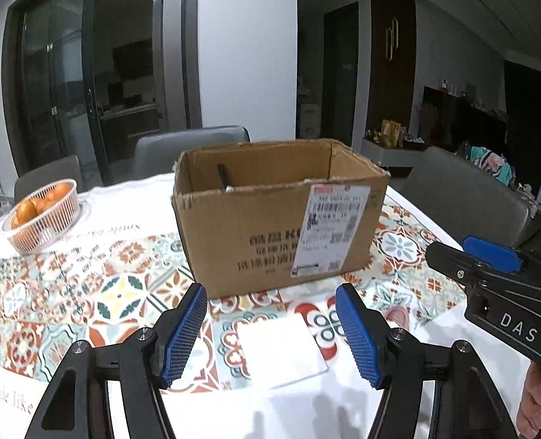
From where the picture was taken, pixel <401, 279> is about 30.5 cm away.
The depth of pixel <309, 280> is 30.5 cm.
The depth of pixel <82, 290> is 27.7 cm.
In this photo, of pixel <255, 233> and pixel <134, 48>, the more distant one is pixel <134, 48>.
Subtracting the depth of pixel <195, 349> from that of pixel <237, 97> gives 104.7 cm.
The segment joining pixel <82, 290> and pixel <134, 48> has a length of 358.0 cm.
